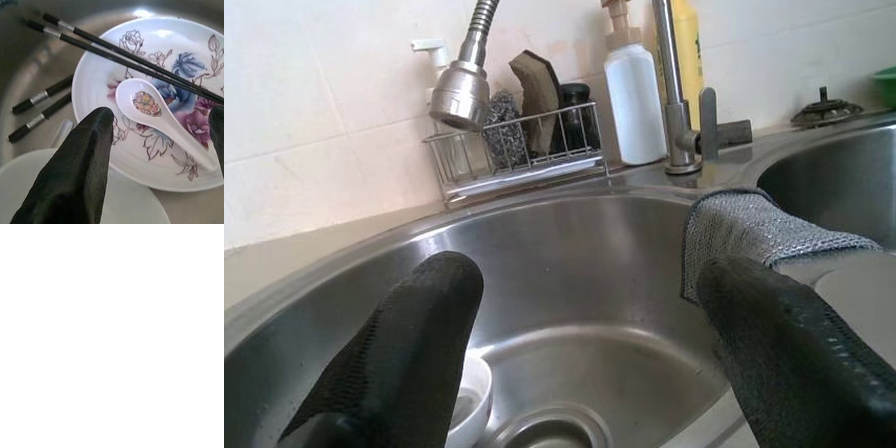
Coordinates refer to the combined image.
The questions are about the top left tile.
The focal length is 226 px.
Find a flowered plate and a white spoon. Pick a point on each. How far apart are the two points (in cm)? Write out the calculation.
Flowered plate: pixel (214, 79), depth: about 23.6 cm
White spoon: pixel (147, 105), depth: about 21.7 cm
Gap across the image: about 7.5 cm
Depth gap = 23.6 - 21.7 = 1.9 cm
Distance = sqrt(gap across the image^2 + depth gap^2) = sqrt(7.5^2 + 1.9^2) = 7.7 cm
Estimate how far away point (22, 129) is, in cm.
20.2
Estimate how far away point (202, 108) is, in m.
0.223
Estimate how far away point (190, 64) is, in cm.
24.2
